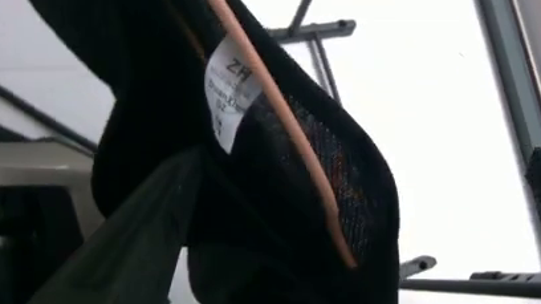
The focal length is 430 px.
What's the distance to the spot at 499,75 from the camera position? About 1.36 meters.
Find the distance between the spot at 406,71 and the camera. 1.30 meters or so.
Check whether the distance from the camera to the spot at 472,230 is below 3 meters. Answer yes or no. Yes
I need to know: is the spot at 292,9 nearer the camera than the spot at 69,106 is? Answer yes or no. No
